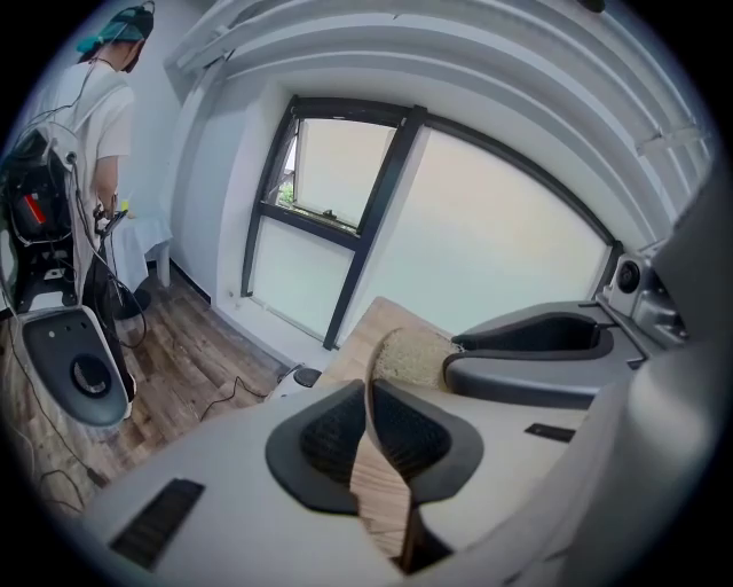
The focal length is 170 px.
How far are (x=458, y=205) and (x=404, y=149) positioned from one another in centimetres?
43.1

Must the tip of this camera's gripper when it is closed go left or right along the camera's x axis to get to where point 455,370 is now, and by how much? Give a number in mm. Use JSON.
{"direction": "right", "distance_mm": 35}

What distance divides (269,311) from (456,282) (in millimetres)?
1435

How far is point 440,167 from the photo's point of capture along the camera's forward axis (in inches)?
32.45

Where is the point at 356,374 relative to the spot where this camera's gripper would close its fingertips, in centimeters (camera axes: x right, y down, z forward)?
(-2.5, 11.8, 22.1)

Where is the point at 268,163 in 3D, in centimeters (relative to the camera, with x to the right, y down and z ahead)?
(-68.7, -90.7, 97.1)

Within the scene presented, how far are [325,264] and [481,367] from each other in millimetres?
1127

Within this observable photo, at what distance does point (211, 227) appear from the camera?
938mm

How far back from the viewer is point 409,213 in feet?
3.104

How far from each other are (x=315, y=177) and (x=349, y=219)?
0.444 m

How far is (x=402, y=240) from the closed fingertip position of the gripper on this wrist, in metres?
0.982

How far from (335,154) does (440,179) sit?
0.757 meters

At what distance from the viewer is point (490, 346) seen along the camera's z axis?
83mm

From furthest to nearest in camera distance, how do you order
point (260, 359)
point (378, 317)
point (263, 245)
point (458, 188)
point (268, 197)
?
1. point (263, 245)
2. point (268, 197)
3. point (260, 359)
4. point (458, 188)
5. point (378, 317)

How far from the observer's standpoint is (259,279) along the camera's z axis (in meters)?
1.344

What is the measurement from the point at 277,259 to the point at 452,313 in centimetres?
130.7

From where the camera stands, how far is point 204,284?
1129 mm

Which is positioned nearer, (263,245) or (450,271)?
(450,271)

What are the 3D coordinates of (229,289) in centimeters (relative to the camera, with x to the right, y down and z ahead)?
(-109.6, -0.7, 118.9)

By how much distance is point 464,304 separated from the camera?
99.5 cm

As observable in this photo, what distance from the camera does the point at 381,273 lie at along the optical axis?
1.087 m

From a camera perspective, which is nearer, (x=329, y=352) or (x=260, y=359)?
(x=260, y=359)

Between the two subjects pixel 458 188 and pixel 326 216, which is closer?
pixel 458 188

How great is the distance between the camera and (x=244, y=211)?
3.354 feet

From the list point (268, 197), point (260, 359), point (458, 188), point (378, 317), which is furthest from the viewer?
point (268, 197)

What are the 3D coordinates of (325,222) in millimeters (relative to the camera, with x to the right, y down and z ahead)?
(-248, -427, 1036)

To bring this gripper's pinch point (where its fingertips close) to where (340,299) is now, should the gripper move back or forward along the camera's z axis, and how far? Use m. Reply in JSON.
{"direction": "forward", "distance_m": 0.972}
